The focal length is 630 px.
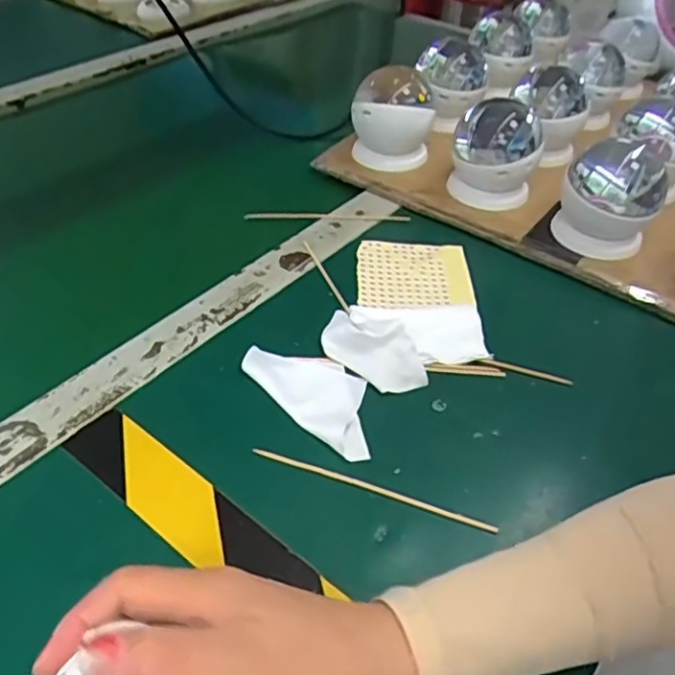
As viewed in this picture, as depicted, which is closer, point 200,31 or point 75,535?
point 75,535

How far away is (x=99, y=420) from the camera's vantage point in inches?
15.45

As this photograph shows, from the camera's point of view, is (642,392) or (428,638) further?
(642,392)

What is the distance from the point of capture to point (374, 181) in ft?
2.009

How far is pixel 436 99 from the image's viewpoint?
0.678 metres

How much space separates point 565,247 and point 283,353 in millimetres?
267

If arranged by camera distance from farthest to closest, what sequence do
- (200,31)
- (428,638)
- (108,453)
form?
(200,31) > (108,453) > (428,638)

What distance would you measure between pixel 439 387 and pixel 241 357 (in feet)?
0.440

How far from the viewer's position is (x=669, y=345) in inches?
19.02

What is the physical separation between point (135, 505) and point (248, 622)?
15.1cm

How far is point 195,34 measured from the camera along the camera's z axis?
39.68 inches

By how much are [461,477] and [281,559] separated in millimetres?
113

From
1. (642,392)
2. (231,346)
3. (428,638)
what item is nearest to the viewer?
(428,638)

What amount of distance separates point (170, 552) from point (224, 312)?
0.624 ft

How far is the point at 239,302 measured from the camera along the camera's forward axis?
475 millimetres

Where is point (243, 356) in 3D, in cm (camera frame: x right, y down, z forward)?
(-6.3, 1.3, 42.5)

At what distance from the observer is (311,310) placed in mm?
471

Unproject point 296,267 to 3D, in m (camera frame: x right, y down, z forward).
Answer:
(-0.033, -0.057, 0.511)

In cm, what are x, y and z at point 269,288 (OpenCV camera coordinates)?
(-5.2, -3.8, 49.0)

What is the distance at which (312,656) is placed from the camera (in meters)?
0.219

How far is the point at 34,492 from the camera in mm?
351

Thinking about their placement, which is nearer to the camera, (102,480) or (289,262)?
(102,480)

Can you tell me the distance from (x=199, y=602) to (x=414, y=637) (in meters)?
0.080
